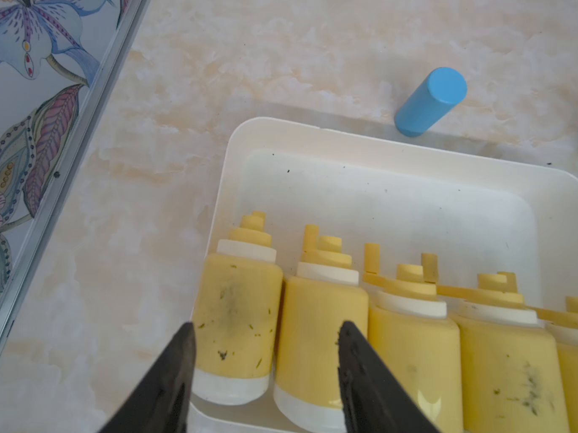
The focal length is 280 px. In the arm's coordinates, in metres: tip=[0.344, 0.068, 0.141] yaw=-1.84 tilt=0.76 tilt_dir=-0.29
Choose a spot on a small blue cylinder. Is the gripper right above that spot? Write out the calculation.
Small blue cylinder: pixel (440, 92)
Spot straight below the gripper: (268, 316)
Gap right in the image ~ 0.127 m
Gap up in the image ~ 0.136 m
Image right, in the arm's axes = (cos(yaw), sin(yaw)) = (cos(-1.84), sin(-1.84)) = (-0.266, -0.964)
Image up, in the arm's axes = (-sin(yaw), cos(yaw)) = (0.964, -0.266)
Move = gap right * image right + gap up * image up = 0.127 * (-0.266, -0.964) + 0.136 * (0.964, -0.266) = (0.097, -0.159) m
Target = tip + move = (0.344, 0.068) + (0.097, -0.159) = (0.441, -0.091) m
Length of the move = sqrt(0.097**2 + (-0.159)**2) = 0.186 m
Lined up (within 0.02 m)? 0.186 >= 0.02, so no
